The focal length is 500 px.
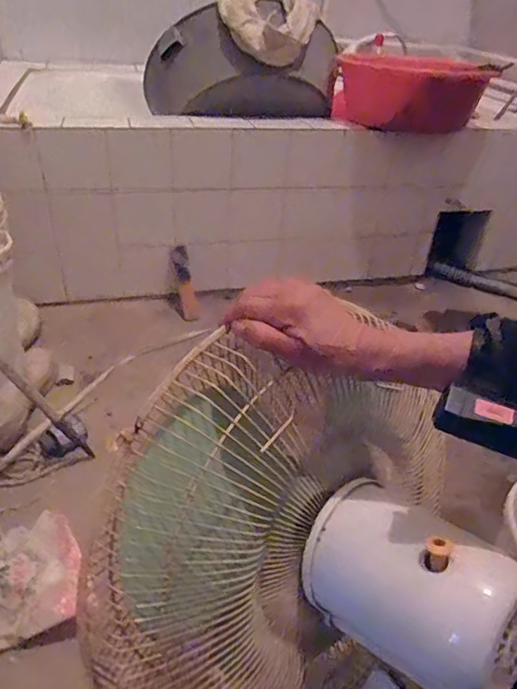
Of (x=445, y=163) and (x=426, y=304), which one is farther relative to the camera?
(x=426, y=304)

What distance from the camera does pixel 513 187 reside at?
4.892 feet

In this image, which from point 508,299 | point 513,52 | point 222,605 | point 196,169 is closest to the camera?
point 222,605

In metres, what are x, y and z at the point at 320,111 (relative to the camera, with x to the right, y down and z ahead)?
(0.174, -0.648, 1.376)

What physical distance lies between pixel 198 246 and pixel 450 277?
835 mm

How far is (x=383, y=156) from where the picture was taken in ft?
4.44

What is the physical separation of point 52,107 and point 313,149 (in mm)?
909

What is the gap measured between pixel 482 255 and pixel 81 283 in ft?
4.20

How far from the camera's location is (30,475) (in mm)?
900

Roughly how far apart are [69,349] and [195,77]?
0.78m

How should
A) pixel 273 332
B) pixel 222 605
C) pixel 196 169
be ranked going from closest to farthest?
1. pixel 273 332
2. pixel 222 605
3. pixel 196 169

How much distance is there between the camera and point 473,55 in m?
2.02

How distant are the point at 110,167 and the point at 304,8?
0.61 meters

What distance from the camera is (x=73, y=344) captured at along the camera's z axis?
1.22m

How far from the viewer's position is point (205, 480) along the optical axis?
16.32 inches

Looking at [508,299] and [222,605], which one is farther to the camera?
[508,299]

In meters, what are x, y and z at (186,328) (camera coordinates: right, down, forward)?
(-0.189, -0.043, 1.308)

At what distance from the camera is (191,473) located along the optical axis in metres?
0.41

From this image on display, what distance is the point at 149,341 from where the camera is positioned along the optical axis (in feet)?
4.14

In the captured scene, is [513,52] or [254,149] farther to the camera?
[513,52]

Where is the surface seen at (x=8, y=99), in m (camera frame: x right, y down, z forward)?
(-0.772, -0.758, 1.541)

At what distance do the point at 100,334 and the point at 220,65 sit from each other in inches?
29.53

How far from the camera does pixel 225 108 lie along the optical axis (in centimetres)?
137.2
